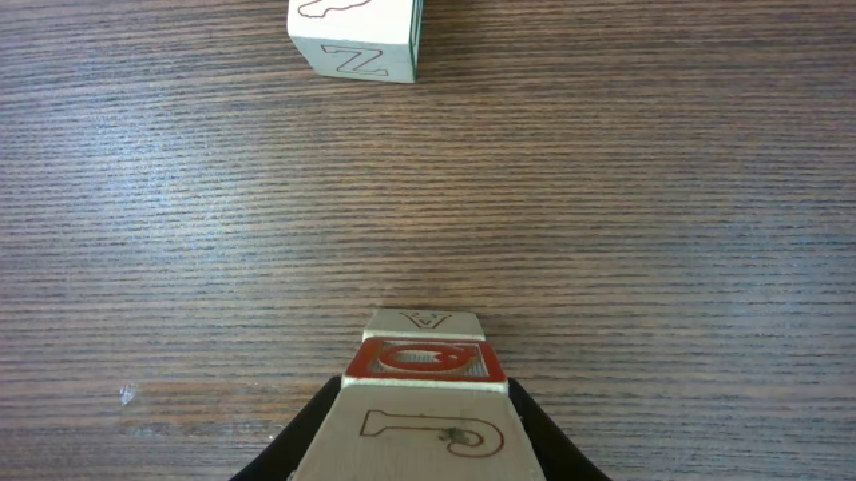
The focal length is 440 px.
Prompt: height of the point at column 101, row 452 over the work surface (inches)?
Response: 0.0 in

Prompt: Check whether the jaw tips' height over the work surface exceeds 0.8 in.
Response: yes

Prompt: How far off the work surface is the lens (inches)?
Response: 5.3 in

